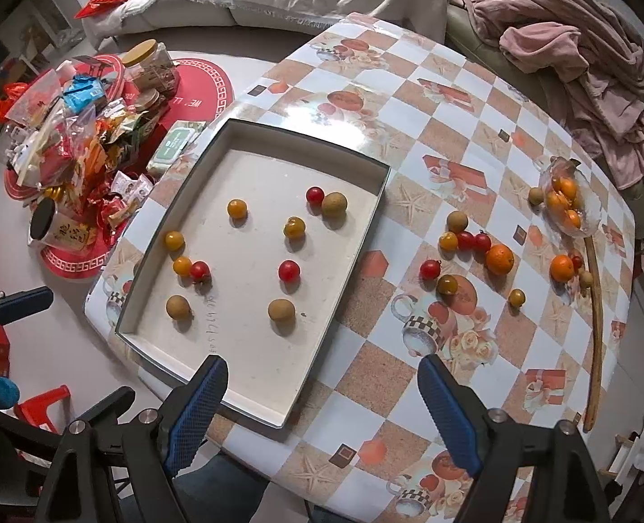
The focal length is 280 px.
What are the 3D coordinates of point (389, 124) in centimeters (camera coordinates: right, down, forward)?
(9.2, -19.0, 34.1)

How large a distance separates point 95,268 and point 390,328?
2.138 ft

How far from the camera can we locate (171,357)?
26.0cm

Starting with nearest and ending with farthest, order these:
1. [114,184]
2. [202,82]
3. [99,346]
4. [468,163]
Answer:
[468,163] < [114,184] < [202,82] < [99,346]

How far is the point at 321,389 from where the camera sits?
0.855 ft

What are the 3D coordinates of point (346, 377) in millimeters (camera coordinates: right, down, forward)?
(25, 118, 264)

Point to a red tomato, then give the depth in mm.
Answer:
(430,269), 275 mm

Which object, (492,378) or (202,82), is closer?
(492,378)

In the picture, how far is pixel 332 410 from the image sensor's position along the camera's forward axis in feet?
0.836

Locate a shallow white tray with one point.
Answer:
(365, 231)

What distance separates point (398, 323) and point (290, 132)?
0.805 feet

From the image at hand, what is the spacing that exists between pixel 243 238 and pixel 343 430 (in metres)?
0.232

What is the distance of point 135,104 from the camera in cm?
52.5

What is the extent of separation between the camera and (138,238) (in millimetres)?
301

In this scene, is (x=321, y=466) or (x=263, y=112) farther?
(x=263, y=112)

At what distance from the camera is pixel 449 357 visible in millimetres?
268

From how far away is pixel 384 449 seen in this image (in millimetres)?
242

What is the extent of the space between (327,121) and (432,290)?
253 mm

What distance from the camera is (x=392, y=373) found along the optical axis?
0.264m

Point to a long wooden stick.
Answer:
(596, 334)
